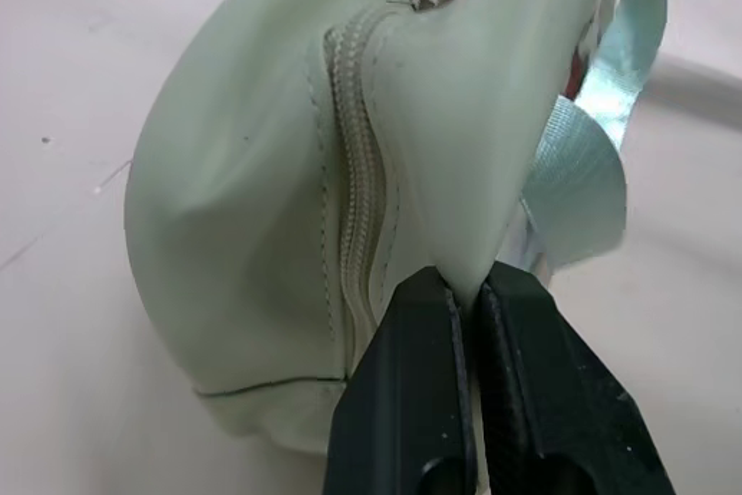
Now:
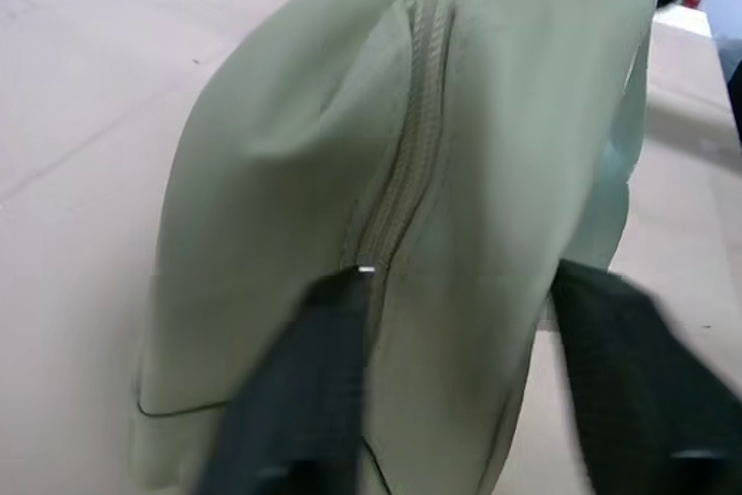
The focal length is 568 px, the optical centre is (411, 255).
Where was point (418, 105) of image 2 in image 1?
moved
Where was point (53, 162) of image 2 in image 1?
hidden
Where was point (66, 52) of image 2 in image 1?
[140, 54]
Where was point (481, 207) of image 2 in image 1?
moved
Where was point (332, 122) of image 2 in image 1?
moved
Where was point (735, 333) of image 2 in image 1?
out of view
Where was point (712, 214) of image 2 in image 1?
out of view
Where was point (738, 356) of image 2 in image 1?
out of view
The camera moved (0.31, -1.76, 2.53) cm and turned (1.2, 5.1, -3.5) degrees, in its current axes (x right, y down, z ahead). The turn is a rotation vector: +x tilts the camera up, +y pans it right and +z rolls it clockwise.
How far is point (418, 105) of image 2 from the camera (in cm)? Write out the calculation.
In image 1: it moved, so can't triangulate
Depth by eye: about 9.9 cm
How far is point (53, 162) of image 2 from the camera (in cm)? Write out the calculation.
In image 1: hidden, so can't triangulate
Depth by eye: about 28.4 cm
